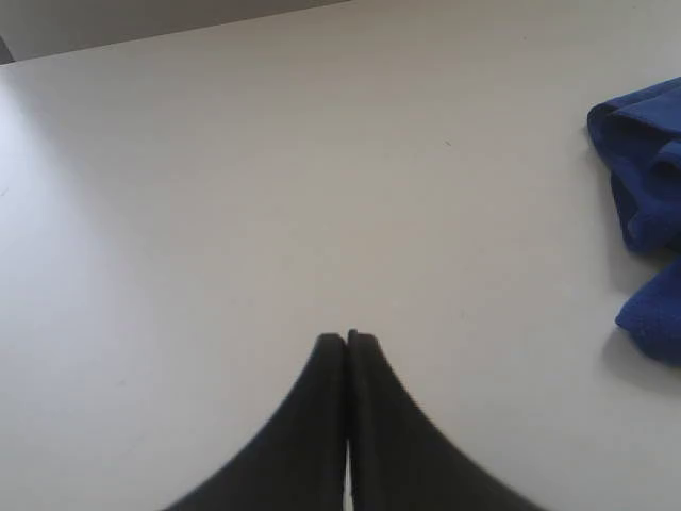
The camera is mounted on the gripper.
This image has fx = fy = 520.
Query: Estimate the distance from the fingertips to the towel seen at (x=649, y=212). Give it in millimetres.
Result: 232
